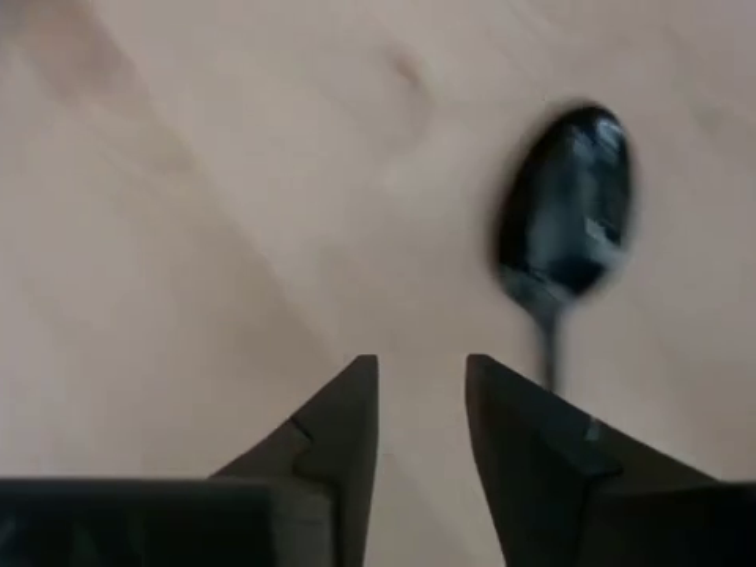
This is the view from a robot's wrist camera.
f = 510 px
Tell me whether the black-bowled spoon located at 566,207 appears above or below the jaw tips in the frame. Above.
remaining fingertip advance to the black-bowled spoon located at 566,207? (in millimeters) About 50 millimeters.
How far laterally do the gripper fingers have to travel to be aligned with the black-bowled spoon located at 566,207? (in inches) 1.8 inches right.
